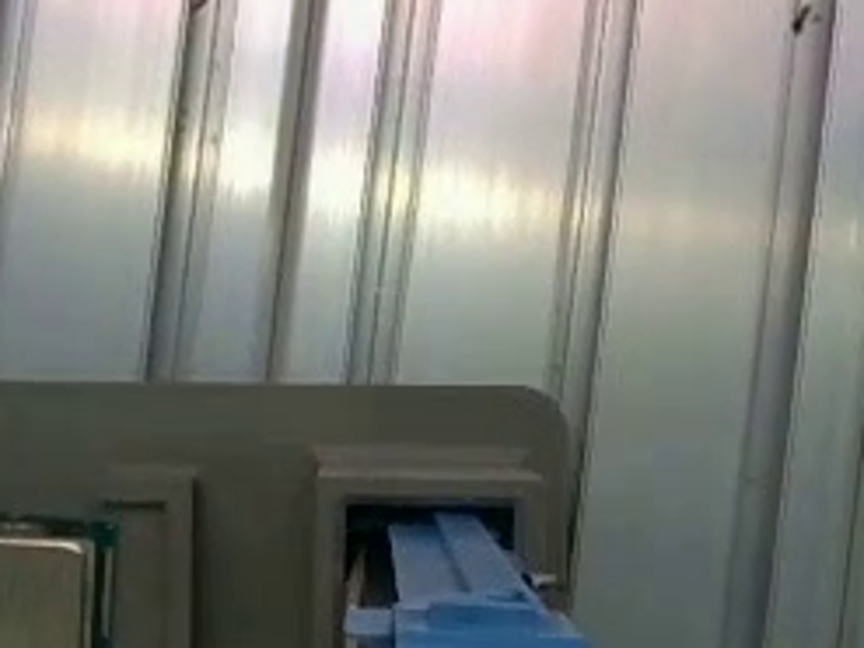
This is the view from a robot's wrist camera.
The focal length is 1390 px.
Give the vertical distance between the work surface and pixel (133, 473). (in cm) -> About 1.6 cm.
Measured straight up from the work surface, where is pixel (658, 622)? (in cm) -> About 0.0 cm.
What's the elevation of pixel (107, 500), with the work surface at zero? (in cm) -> About 1.7 cm.
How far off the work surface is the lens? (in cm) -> About 27.5 cm.
